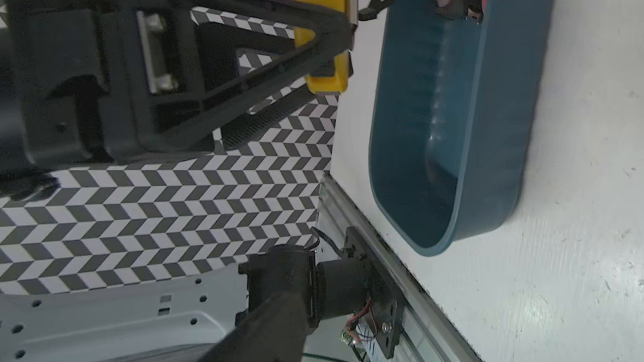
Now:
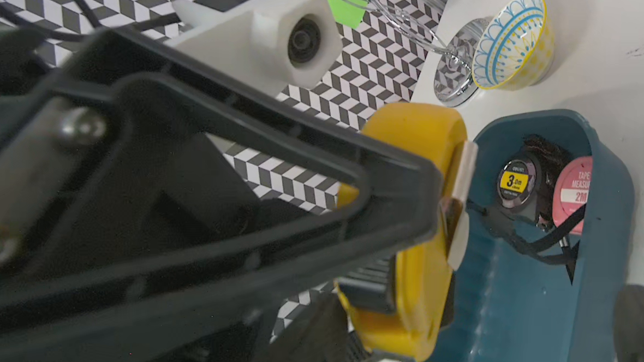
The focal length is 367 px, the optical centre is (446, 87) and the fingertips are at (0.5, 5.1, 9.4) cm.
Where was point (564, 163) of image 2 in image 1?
out of view
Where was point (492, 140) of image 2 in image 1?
out of view
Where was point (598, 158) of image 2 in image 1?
out of view
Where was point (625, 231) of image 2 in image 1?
[545, 6]
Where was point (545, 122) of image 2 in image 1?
out of view
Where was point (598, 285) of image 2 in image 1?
[509, 60]
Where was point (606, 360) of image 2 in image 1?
[524, 121]
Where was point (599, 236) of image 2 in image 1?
[505, 14]
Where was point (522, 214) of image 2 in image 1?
[453, 11]
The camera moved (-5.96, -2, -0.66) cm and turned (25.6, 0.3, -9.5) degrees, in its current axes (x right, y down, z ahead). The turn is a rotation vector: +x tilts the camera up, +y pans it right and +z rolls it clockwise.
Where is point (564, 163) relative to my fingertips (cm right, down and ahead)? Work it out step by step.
Same point in image 1: out of view, so can't triangulate
Depth: about 30.1 cm
Right of the camera: about 9.6 cm
Down from the camera: about 5.8 cm
Offset = (right, down, depth) - fingertips = (9.6, 5.8, 30.1) - (0.5, 5.1, 9.4) = (9.1, 0.7, 20.7) cm
Between the fingers? no
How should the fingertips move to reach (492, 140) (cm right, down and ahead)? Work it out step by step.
Same point in image 1: out of view, so can't triangulate
Depth: about 34.3 cm
Right of the camera: about 4.2 cm
Down from the camera: about 4.5 cm
Offset = (right, down, depth) - fingertips = (4.2, 4.5, 34.3) - (0.5, 5.1, 9.4) = (3.7, -0.6, 24.9) cm
Between the fingers? no
